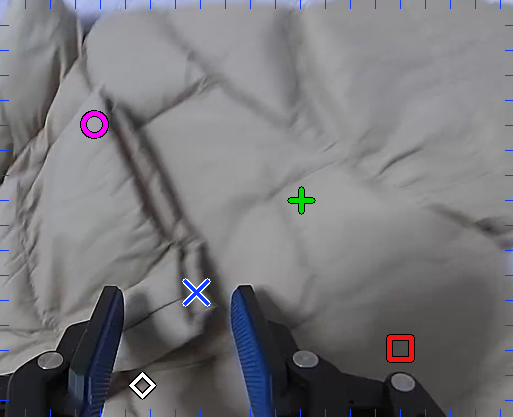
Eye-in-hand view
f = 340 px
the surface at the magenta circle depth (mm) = 163
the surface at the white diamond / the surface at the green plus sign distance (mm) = 114
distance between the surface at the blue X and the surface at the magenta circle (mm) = 104
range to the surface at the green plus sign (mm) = 153
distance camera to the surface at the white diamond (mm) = 141
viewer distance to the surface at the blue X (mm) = 137
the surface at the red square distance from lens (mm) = 129
